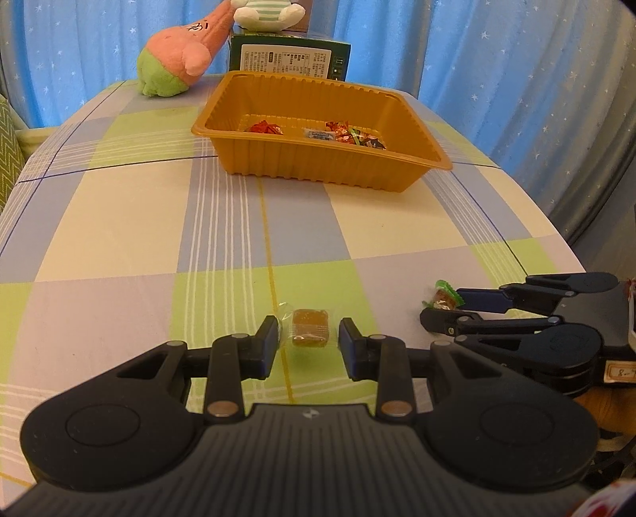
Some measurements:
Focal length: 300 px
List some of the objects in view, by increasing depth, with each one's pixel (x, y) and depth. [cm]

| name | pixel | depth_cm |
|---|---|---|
| red wrapped candy | [262, 127] | 32.6 |
| white striped plush toy | [252, 15] | 35.5 |
| orange plastic basket | [255, 123] | 39.6 |
| pink green plush toy | [173, 59] | 39.8 |
| dark green box | [309, 54] | 41.7 |

